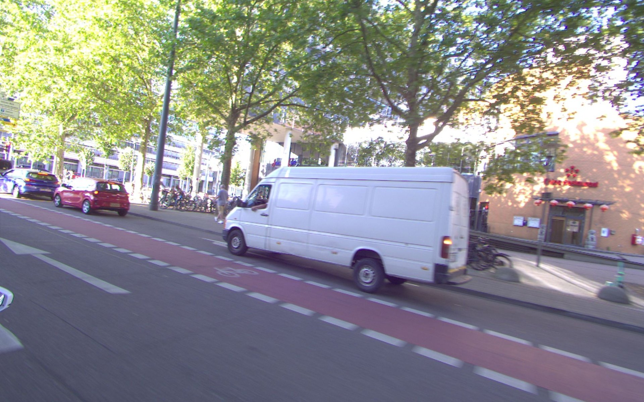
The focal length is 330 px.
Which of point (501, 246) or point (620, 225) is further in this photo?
point (620, 225)

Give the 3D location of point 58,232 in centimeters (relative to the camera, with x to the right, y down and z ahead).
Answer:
(-700, 58, 873)

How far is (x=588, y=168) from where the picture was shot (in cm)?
2719

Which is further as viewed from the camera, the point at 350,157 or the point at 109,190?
the point at 350,157

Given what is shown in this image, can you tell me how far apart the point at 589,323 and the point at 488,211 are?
97.7 feet

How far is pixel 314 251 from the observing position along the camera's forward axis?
24.9ft

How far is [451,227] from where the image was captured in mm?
6005

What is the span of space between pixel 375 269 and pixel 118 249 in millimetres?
5833

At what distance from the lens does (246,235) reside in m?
8.91

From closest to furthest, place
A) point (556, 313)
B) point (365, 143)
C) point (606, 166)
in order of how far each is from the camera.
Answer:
point (556, 313) < point (365, 143) < point (606, 166)

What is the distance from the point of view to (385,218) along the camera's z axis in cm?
669

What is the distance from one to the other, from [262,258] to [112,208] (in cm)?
886

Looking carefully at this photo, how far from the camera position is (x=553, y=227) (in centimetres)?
3257

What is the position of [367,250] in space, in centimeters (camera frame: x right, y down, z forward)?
(90, 80, 680)

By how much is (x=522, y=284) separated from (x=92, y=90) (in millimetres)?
24960

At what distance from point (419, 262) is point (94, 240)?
7.87 meters

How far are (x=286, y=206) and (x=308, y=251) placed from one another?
124cm

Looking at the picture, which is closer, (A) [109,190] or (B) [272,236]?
(B) [272,236]

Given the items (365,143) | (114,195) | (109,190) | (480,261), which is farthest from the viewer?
(365,143)

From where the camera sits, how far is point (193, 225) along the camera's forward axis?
14.1 metres

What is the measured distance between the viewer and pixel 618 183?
2693 cm

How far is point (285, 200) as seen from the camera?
26.9ft

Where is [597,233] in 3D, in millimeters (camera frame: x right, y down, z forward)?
(22362, 1893, 27003)
